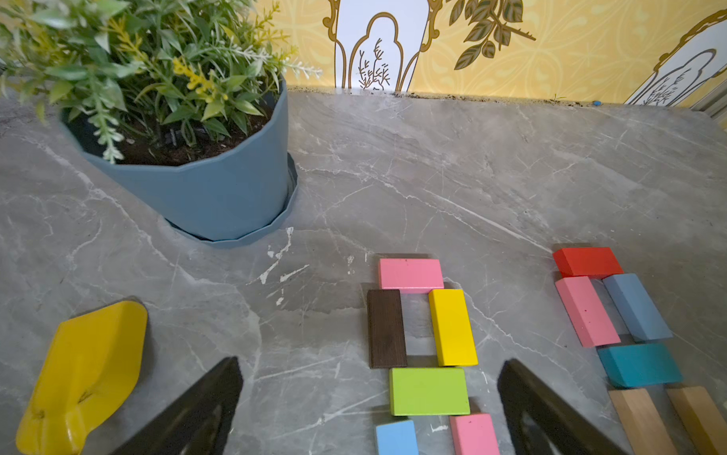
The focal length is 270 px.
Compute the depth of the surface at (x=233, y=333) in camera coordinates. Report lengths in mm. No need to be exact. Answer in JSON.
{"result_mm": 227}

The surface at (x=632, y=164) and the surface at (x=133, y=43): which one is nearer to the camera? Answer in JSON.
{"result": "surface at (x=133, y=43)"}

From the camera, how far is the surface at (x=315, y=22) in mm? No need to be exact. Answer in JSON.
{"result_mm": 350}

